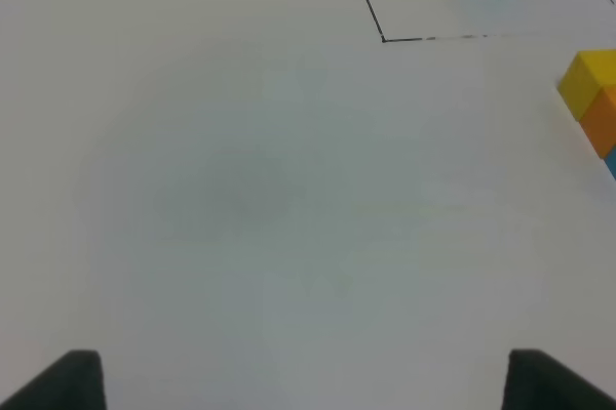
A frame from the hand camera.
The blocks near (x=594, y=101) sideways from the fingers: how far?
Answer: 22.3 cm to the right
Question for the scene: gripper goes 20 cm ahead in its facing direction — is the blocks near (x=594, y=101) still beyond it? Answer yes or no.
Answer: Yes
